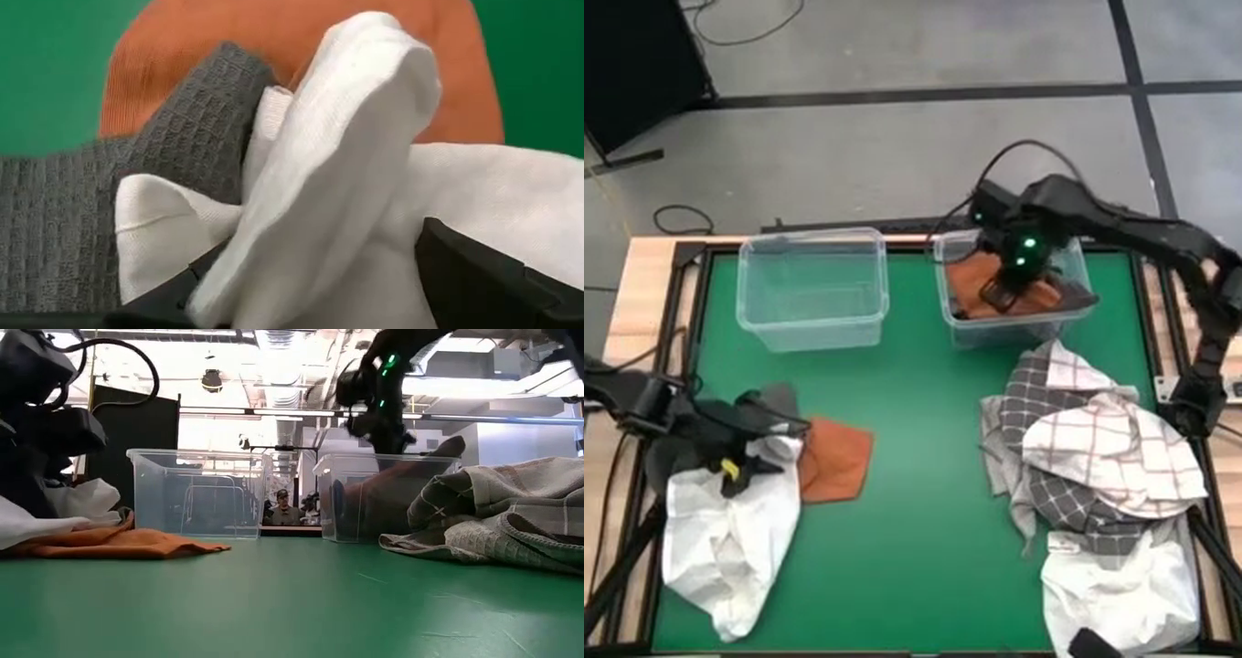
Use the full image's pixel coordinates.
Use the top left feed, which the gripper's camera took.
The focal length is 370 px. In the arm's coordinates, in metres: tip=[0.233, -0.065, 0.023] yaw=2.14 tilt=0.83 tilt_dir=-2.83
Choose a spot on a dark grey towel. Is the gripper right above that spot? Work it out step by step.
Dark grey towel: pixel (40, 228)
Spot straight below the gripper: (320, 255)
Offset right in the image ~ -0.085 m
Offset up in the image ~ 0.002 m
Image right, in the arm's axes = (cos(yaw), sin(yaw)) = (cos(2.14), sin(2.14)) = (-0.539, 0.842)
Image up, in the arm's axes = (-sin(yaw), cos(yaw)) = (-0.842, -0.539)
Move = offset right * image right + offset up * image up = -0.085 * (-0.539, 0.842) + 0.002 * (-0.842, -0.539) = (0.044, -0.073) m
Target = tip + move = (0.233, -0.065) + (0.044, -0.073) = (0.277, -0.138) m
Length of the move = sqrt(0.044**2 + (-0.073)**2) = 0.085 m
Lined up (within 0.02 m)? 0.085 >= 0.02, so no
